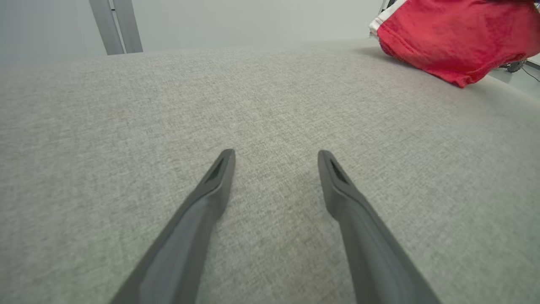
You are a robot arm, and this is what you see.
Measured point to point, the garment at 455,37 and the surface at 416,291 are 325 mm apart.
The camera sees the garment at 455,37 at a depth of 245 mm.
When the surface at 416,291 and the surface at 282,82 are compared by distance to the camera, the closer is the surface at 416,291.
